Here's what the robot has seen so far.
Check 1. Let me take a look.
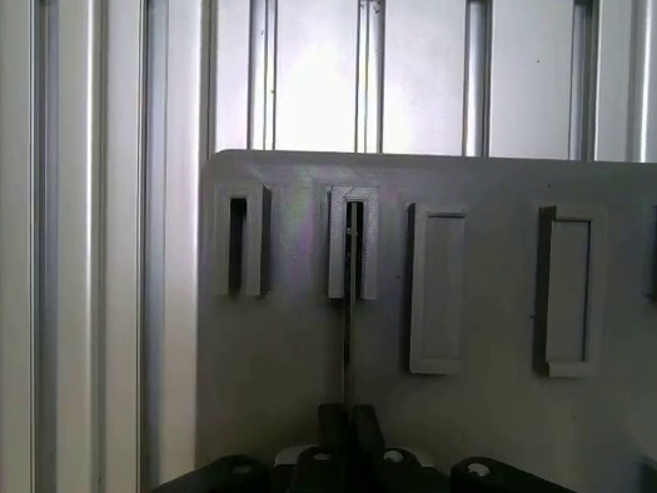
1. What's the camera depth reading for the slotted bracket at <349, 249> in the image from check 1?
15.8 centimeters
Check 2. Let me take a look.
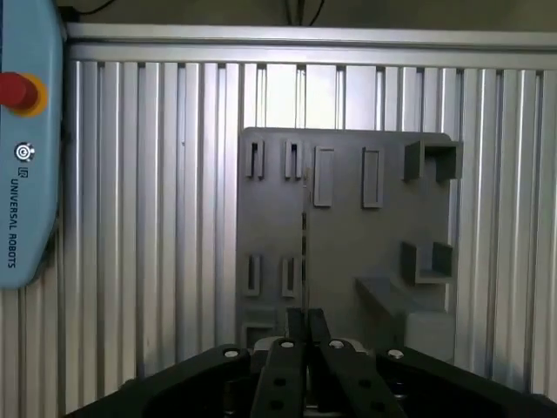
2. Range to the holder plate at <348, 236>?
33.4 centimeters
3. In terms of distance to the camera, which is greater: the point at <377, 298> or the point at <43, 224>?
the point at <43, 224>
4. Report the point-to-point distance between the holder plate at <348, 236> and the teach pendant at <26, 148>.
30.5 centimeters
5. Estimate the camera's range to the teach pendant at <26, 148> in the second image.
30.2 centimeters
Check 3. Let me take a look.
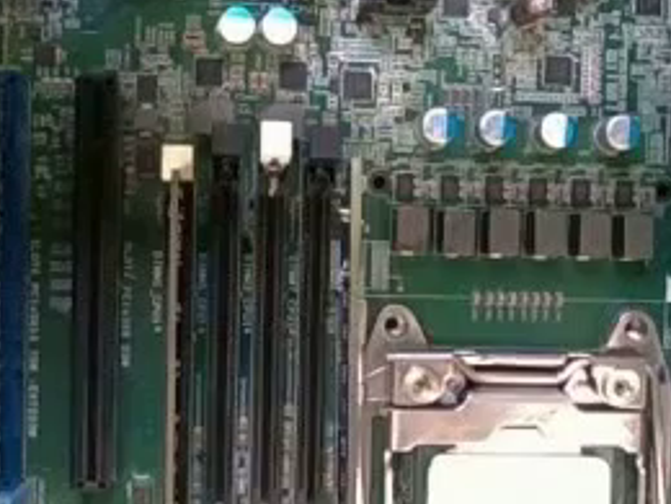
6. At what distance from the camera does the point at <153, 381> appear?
22.6 centimeters
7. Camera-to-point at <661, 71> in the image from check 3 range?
24.1 centimeters
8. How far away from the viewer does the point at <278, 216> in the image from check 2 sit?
33.4 centimeters
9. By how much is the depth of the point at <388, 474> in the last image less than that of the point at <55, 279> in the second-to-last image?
11.4 centimeters
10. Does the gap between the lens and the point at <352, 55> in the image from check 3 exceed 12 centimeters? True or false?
true
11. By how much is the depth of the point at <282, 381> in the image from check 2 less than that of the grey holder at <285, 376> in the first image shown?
8.5 centimeters
